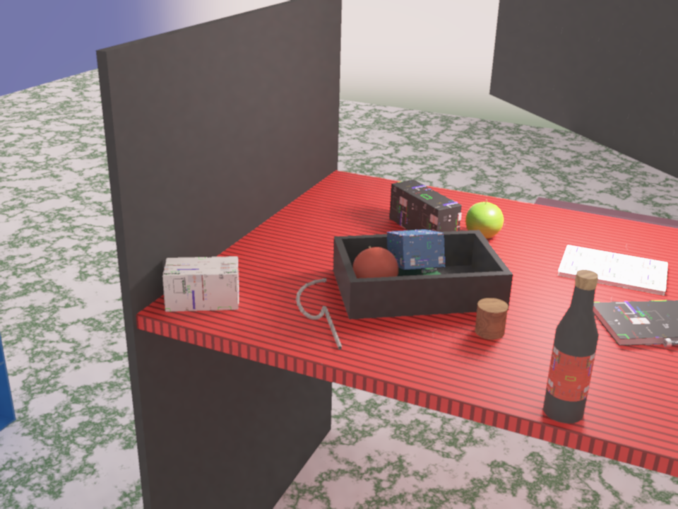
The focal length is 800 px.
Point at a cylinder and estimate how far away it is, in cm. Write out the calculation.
Location: (491, 318)
Opposite edges: (489, 339), (493, 298)
Size in pixels = √((493 − 489)² + (339 − 298)²) = 41 px
True size ≈ 7.2 cm
Depth = focal length × true size / size in pixels = 800 × 7.2 / 41 = 140.5 cm
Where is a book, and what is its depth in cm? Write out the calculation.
Location: (616, 269)
Opposite edges: (562, 260), (665, 279)
Size in pixels = √((665 − 562)² + (279 − 260)²) = 105 px
True size ≈ 20.1 cm
Depth = focal length × true size / size in pixels = 800 × 20.1 / 105 = 153.1 cm
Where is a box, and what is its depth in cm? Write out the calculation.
Location: (201, 283)
Opposite edges: (164, 284), (238, 282)
Size in pixels = √((238 − 164)² + (284 − 282)²) = 74 px
True size ≈ 13.1 cm
Depth = focal length × true size / size in pixels = 800 × 13.1 / 74 = 141.6 cm
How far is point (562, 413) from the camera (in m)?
1.169
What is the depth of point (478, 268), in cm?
159.9
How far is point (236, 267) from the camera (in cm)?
144.7
